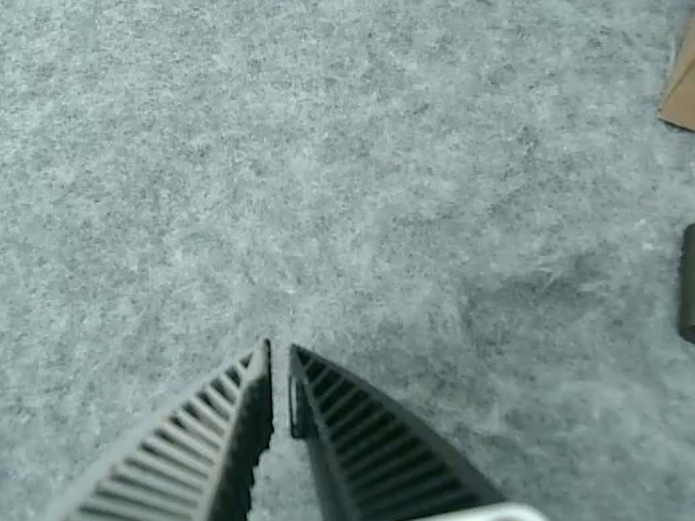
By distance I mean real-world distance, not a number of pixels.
The distance of the point at x=450, y=4 from the point at x=189, y=212 is about 0.126m.
The distance of the point at x=275, y=178 from the point at x=438, y=312 is about 0.072m.
The distance of the point at x=50, y=351 from the point at x=608, y=403 is about 0.166m.
Looking through the camera, the point at x=275, y=178 is about 0.206m away.
From the lens, the point at x=438, y=312 is about 0.182m away.
The point at x=50, y=351 is at a depth of 0.188m.
The point at x=589, y=387 appears at a camera distance of 0.171m.
Of the pair the point at x=450, y=4 and the point at x=608, y=403, the one farther out is the point at x=450, y=4.
